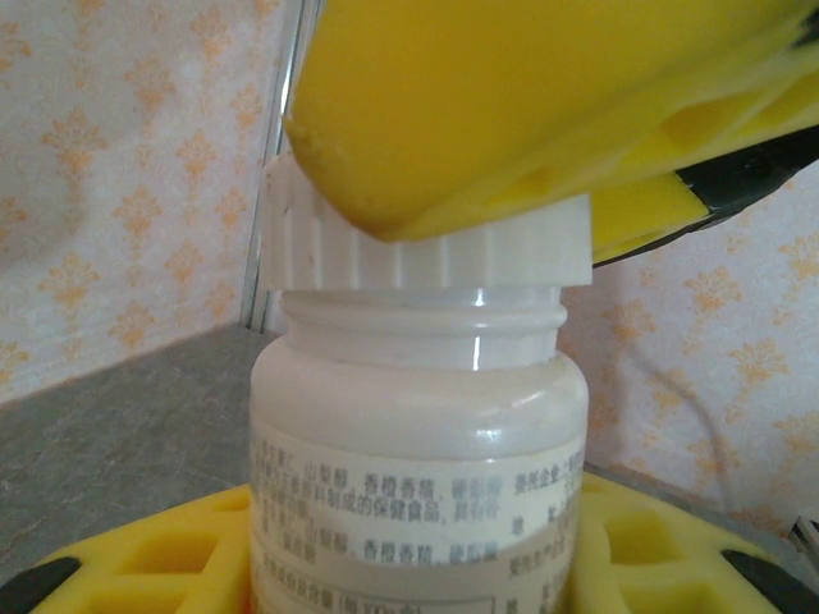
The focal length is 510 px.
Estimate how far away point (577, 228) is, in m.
0.060
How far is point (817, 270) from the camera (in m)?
0.517
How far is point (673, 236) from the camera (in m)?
0.098
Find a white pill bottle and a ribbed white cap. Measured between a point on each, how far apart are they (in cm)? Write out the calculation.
White pill bottle: pixel (419, 408), depth ≈ 5.5 cm
Ribbed white cap: pixel (314, 250), depth ≈ 5.9 cm
Gap across the image ≈ 2.1 cm
Depth gap = 5.9 − 5.5 = 0.4 cm
Distance = √(gap across the image² + depth gap²) = √(2.1² + 0.4²) = 2.1 cm
